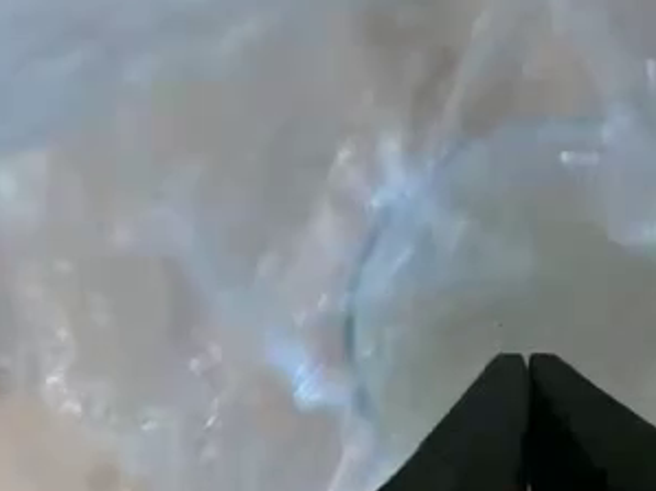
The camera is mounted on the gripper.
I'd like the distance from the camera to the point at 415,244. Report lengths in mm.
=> 240
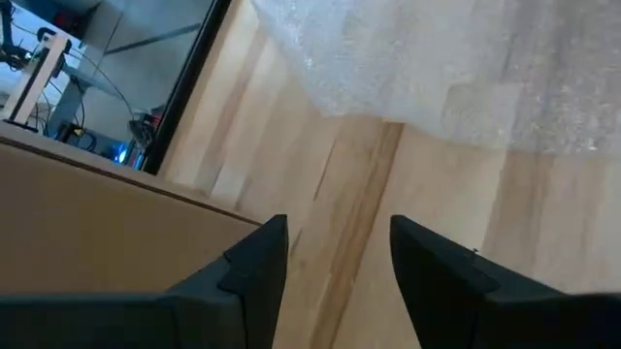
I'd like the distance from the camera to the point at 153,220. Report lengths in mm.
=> 178
